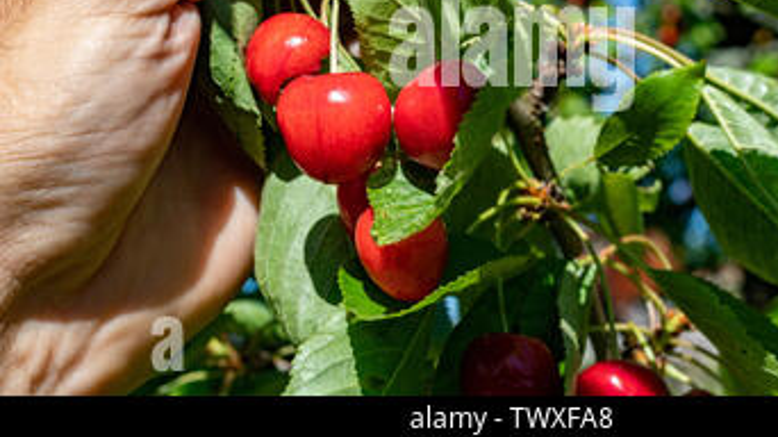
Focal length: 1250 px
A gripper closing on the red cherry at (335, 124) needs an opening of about 2.3 cm.
